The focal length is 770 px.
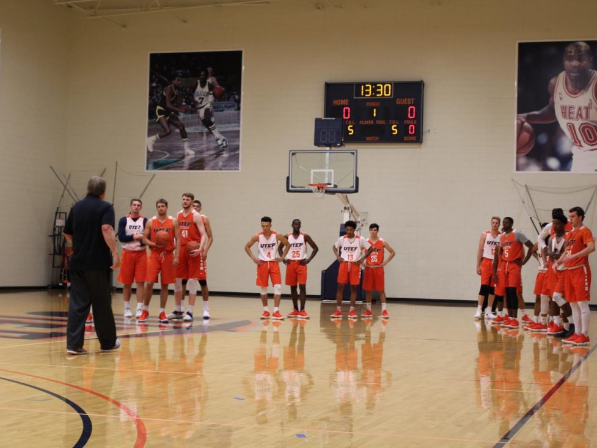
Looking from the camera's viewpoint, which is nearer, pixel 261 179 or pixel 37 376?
pixel 37 376

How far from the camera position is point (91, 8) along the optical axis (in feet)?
76.3

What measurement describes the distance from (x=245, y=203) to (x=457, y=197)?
5900 mm

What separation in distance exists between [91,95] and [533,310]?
14157 mm

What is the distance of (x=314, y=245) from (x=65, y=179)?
39.2 ft

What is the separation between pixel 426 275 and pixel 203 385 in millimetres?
14837

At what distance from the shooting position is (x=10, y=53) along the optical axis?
21214mm

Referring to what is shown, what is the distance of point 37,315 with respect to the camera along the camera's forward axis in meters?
13.1

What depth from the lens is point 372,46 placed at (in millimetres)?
21195

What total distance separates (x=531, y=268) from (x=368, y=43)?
24.6 feet

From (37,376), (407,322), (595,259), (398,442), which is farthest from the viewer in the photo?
(595,259)

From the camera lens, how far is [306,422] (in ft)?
16.2

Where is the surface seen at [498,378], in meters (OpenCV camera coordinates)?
(1.86, 1.43, 7.14)

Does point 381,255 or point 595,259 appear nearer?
point 381,255

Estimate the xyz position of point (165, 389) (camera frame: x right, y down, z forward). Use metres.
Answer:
(-1.04, 1.29, 6.04)

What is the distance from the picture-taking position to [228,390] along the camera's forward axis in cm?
609

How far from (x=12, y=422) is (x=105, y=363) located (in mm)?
2700

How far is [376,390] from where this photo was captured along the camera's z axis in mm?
6300

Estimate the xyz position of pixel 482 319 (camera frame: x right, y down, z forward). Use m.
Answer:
(3.56, 1.84, 14.86)

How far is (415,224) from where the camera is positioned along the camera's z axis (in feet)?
67.6

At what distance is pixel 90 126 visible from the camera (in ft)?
76.3

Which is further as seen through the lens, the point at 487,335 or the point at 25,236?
the point at 25,236

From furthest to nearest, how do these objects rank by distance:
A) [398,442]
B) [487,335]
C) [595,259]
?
[595,259]
[487,335]
[398,442]
